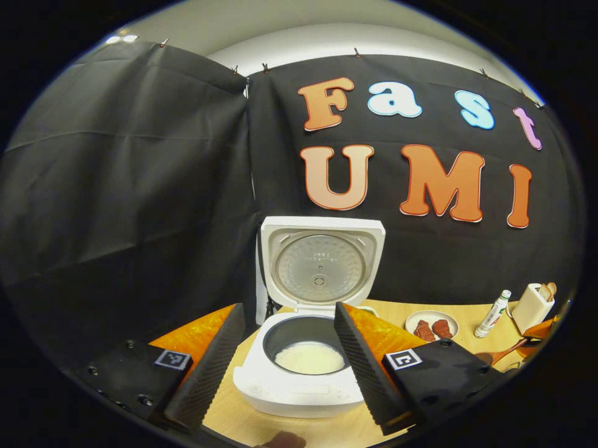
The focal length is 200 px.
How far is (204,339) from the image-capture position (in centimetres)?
8.6

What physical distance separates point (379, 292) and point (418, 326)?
33.3 cm

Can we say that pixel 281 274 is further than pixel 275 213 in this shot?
No

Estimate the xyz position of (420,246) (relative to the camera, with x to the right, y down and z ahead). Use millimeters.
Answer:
(488, 97, 691)

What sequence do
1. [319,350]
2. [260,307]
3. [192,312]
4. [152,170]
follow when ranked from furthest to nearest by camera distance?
1. [260,307]
2. [192,312]
3. [152,170]
4. [319,350]

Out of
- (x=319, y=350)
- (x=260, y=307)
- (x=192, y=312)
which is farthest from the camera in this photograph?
(x=260, y=307)

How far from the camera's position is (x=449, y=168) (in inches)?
22.70

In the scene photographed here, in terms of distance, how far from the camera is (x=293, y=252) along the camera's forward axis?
39.7cm

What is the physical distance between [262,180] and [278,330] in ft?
2.871

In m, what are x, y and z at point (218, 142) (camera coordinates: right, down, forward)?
(-0.368, -0.432, 0.801)

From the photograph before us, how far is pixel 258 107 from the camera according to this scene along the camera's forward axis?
0.979 meters

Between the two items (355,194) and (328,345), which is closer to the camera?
(328,345)

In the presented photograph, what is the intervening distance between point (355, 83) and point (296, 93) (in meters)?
0.330

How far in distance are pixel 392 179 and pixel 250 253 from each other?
32.41 inches

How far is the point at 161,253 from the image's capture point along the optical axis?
0.562 metres

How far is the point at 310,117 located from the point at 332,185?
40.8 cm

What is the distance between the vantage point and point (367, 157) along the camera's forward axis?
0.745 metres

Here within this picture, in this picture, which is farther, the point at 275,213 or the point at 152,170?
the point at 275,213

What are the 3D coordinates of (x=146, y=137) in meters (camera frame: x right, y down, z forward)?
(-0.503, -0.336, 0.459)

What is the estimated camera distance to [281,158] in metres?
0.969

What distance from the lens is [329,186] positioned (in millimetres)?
863

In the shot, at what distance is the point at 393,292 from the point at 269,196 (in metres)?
0.823

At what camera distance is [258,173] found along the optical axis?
105.7 centimetres
